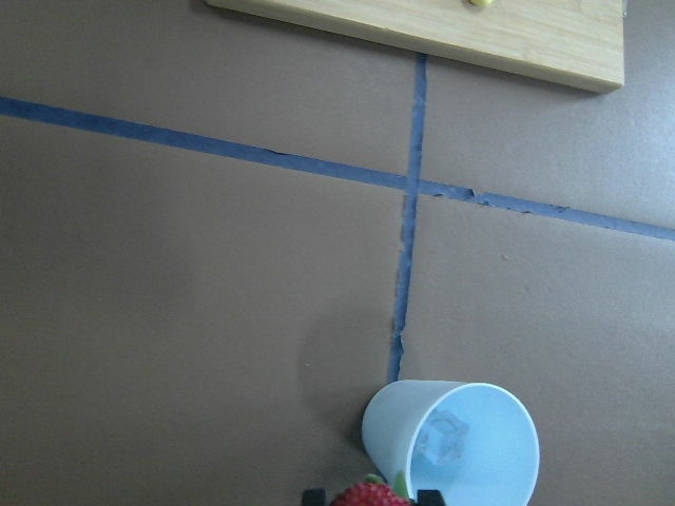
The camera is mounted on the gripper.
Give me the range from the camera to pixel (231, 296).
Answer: 29.4 cm
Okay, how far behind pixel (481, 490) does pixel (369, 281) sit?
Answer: 5.3 cm
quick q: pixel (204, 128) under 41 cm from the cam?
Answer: Yes
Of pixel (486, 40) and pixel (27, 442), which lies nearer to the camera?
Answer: Pixel (27, 442)
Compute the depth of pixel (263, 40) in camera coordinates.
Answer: 31.5 cm
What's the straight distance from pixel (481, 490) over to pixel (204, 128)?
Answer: 26.4 cm
